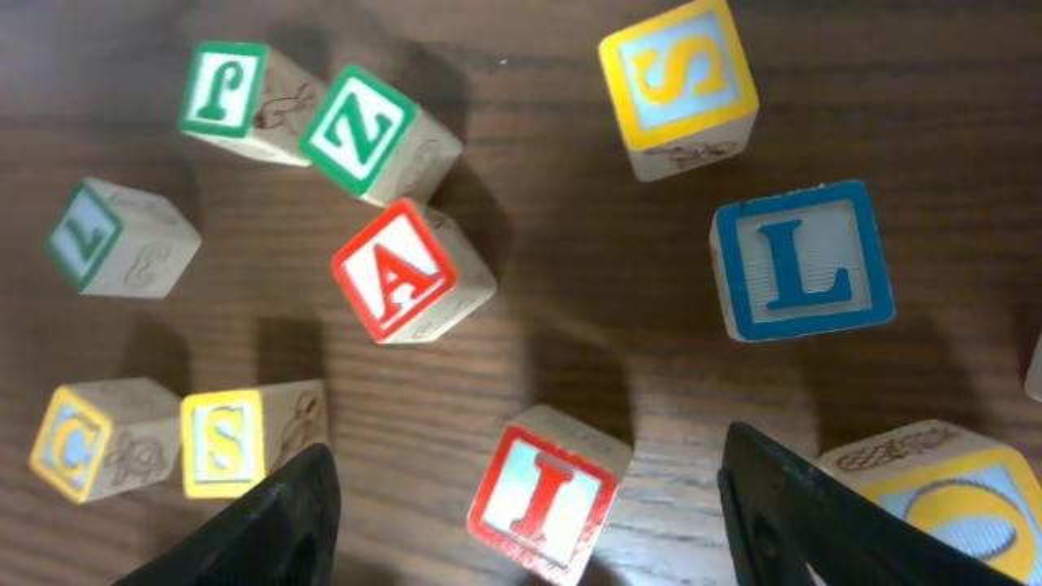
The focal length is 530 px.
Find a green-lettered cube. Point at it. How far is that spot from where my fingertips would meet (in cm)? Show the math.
Where the fingertips would meet: pixel (514, 484), depth: about 9.5 cm
Green-lettered cube: pixel (378, 144), depth: about 14.5 cm
Ahead = object depth - fingertip depth = 14.5 - 9.5 = 5.0 cm
Right of the fingertips: about -3.7 cm
Down from the fingertips: about -7.5 cm
Total distance = sqrt(ahead^2 + right^2 + down^2) = sqrt(5.0^2 + (-3.7)^2 + (-7.5)^2) = 9.7 cm
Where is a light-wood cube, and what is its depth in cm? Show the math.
Location: (559, 464)
Opposite edges: (489, 468), (604, 518)
Apparent size = sqrt((604 - 489)^2 + (518 - 468)^2) = 125 px
Physical size: about 2.9 cm
Distance from the camera = focal length * physical size / apparent size = 530 * 2.9 / 125 = 12.3 cm
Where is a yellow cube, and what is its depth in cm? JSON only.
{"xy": [950, 481], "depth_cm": 9.9}
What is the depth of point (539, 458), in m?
0.12
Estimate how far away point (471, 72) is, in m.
0.17
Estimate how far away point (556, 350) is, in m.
0.16
